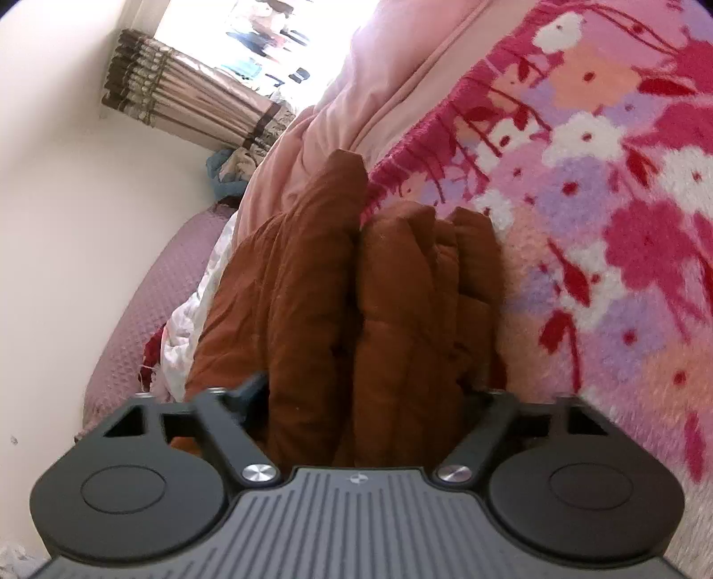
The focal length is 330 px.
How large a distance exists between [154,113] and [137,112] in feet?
0.702

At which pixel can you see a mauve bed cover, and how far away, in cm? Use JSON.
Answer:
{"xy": [147, 294], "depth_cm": 171.0}

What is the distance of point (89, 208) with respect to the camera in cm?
179.9

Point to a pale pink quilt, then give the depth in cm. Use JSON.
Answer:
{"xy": [357, 112], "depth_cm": 60.2}

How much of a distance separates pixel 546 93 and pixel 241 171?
2.742 m

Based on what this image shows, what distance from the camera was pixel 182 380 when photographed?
102.1cm

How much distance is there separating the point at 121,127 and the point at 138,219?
1107mm

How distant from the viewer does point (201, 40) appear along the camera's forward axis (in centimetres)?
204.8

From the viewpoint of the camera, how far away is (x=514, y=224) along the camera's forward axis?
162mm

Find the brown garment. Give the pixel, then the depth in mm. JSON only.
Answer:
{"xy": [383, 303], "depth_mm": 98}

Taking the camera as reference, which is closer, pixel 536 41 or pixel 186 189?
pixel 536 41

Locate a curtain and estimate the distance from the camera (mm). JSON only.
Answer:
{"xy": [187, 107], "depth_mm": 2114}

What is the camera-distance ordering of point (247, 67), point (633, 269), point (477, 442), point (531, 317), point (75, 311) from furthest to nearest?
point (247, 67) → point (75, 311) → point (531, 317) → point (633, 269) → point (477, 442)

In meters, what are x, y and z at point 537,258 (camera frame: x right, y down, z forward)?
(0.084, -0.018, 0.140)

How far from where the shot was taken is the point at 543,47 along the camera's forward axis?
0.542 ft

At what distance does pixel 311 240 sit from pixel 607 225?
0.123m

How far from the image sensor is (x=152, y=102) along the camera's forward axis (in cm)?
209.1

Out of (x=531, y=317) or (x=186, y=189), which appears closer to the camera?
(x=531, y=317)

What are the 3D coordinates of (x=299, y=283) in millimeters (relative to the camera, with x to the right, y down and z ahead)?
(-19, -4, 106)

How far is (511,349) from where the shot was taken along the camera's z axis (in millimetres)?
134

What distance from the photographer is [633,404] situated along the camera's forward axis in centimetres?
7.6
